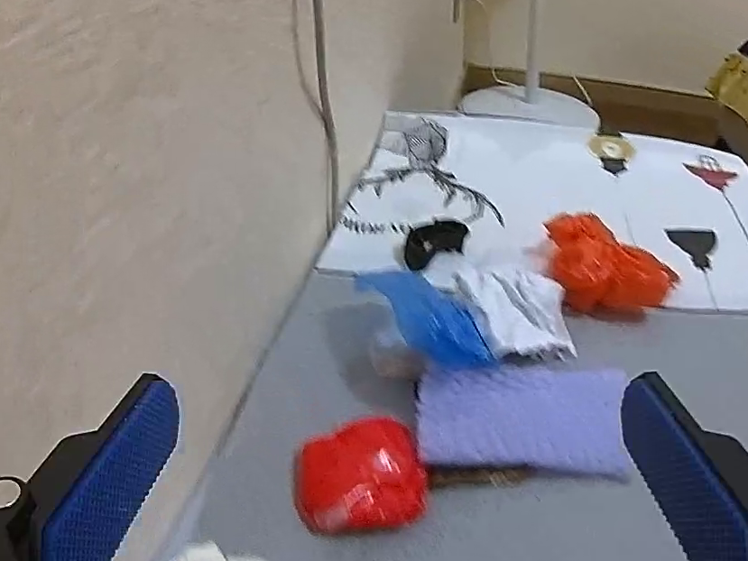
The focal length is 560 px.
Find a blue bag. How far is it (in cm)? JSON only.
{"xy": [435, 312], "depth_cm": 34.3}
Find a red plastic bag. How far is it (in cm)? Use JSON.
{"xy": [361, 474], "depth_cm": 28.4}
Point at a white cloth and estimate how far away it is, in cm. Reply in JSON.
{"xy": [515, 308], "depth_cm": 39.5}
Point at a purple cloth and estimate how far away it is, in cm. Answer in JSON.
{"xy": [519, 421], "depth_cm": 32.2}
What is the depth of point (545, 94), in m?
1.579
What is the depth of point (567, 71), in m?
1.637
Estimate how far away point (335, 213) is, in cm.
53.3
